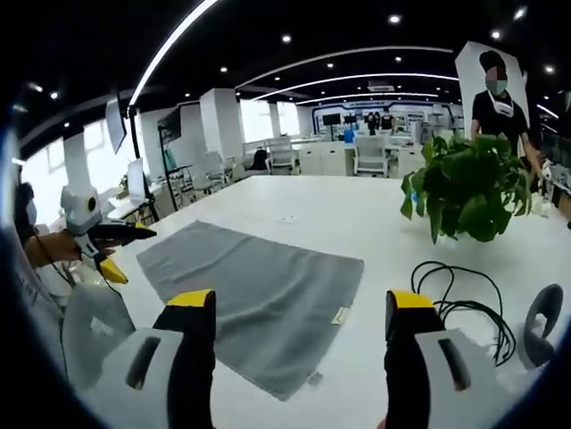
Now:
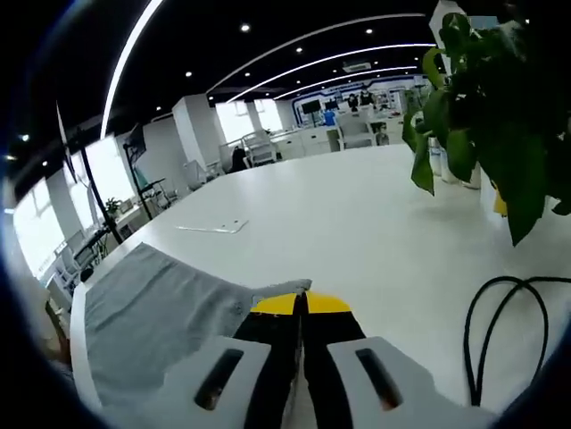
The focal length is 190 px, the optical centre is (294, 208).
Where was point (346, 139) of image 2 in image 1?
[361, 159]
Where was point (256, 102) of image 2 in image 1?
[278, 104]
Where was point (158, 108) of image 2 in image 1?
[187, 95]
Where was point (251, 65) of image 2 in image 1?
[282, 71]
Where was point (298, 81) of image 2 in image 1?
[323, 92]
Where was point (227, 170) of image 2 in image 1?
[247, 167]
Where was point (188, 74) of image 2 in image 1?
[223, 70]
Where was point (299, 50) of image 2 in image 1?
[330, 65]
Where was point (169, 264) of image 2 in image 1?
[247, 238]
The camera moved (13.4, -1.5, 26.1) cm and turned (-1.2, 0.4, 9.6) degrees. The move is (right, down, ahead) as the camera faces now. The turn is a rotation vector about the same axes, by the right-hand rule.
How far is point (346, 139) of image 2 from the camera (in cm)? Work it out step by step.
Match in image 1: (361, 159)
Lens distortion: small
Corrected for the turn = (361, 159) rotated by (1.2, -0.4, -9.6) degrees = (350, 144)
Parallax in y = 144 − 139 = 5 px, too small to triangulate
Estimated depth ≈ 231.5 cm
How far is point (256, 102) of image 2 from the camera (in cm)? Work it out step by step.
Match in image 1: (278, 104)
Lens distortion: too large to triangulate
Estimated depth ≈ 542.1 cm
